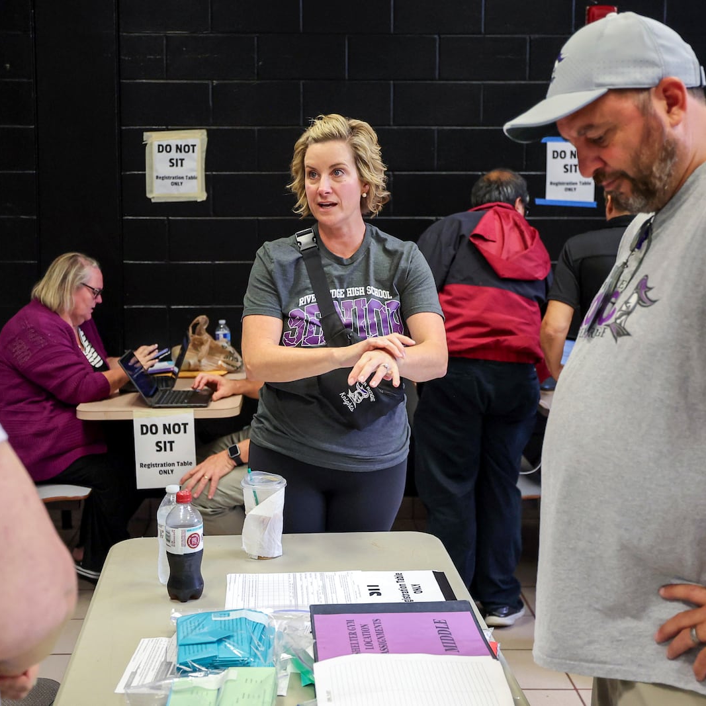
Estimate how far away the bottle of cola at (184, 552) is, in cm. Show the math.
Edge pixels: (183, 490), (184, 602)
True span ≈ 21.6 cm
Span in pixels = sqrt((184 - 183)^2 + (602 - 490)^2) = 112 px
Focal length ≈ 860 px
Distance = focal length * true span / span in pixels = 860 * 21.6 / 112 = 165.9 cm
